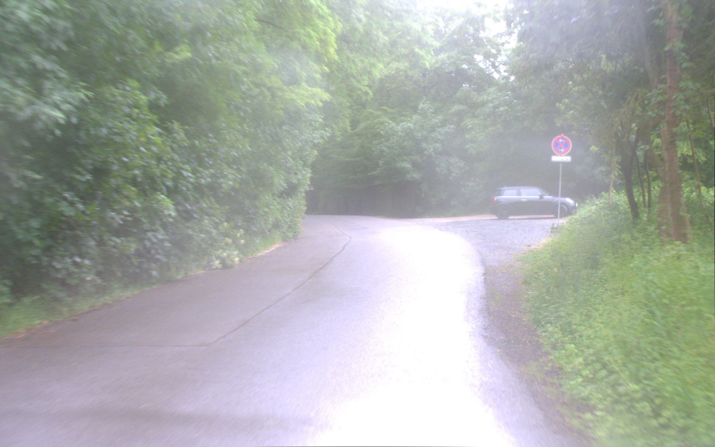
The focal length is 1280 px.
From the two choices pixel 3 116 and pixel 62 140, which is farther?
pixel 62 140

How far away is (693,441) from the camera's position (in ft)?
31.6

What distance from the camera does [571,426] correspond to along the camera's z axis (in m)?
10.2

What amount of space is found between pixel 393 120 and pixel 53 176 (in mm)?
56114

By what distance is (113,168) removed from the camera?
17.1 metres

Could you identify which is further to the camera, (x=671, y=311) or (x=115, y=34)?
(x=115, y=34)

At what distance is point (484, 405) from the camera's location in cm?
1029

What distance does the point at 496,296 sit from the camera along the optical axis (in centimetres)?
2037

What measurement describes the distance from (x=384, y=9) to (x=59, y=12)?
2548 cm

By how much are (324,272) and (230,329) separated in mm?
9281

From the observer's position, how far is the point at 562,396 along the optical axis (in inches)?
453

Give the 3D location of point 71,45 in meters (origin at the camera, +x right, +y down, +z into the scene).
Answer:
(-3.27, -1.99, 14.71)

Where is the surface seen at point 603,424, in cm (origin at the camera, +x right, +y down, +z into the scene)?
(203, 167, 1042)

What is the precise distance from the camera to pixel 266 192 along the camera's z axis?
105 ft

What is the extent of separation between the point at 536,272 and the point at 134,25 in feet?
43.4

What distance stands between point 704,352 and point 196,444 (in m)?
4.58

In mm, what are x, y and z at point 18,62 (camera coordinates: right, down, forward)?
(-3233, -1488, 12232)

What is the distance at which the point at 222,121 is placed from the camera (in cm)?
2558

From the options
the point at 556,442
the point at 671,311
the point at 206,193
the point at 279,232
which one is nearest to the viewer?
the point at 556,442

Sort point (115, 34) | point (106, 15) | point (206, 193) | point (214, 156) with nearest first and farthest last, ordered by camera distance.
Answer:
point (106, 15) < point (115, 34) < point (214, 156) < point (206, 193)

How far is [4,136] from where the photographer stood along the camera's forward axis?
13088mm

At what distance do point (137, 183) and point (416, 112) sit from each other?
175ft

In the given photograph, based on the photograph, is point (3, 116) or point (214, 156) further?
point (214, 156)
